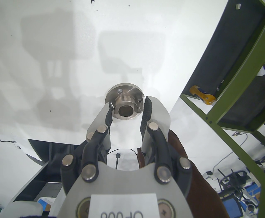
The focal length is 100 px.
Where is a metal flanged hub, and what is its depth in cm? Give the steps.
Position in the image: (126, 110)
Edges: (116, 85), (134, 117)
Span in the image = √((134 − 116)² + (117 − 85)²) = 37 px
Real span ≈ 4.6 cm
Depth = focal length × real span ÷ span in the image = 100 × 4.6 ÷ 37 = 12.4 cm
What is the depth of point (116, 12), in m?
0.09
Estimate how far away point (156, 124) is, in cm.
8.2
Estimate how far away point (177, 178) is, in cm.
5.9
